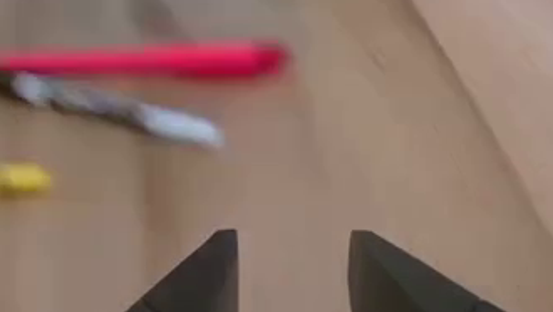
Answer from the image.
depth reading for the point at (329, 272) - 18.0 cm
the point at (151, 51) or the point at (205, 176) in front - The point at (205, 176)
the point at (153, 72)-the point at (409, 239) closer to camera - The point at (409, 239)
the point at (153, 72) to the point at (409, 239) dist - 13.1 cm
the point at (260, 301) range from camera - 17.4 cm
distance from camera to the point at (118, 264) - 18.3 cm
